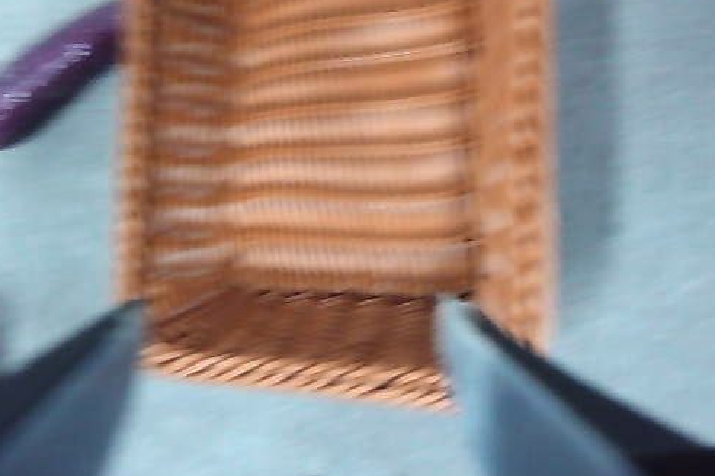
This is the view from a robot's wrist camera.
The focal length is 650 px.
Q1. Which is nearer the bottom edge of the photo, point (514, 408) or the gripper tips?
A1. point (514, 408)

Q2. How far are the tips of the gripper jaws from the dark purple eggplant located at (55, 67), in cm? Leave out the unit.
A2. 30.5

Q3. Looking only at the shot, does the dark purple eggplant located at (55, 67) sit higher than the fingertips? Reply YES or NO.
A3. YES

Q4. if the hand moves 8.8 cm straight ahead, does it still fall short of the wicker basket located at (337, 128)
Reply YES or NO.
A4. YES

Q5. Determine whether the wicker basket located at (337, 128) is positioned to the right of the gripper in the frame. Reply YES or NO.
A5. YES

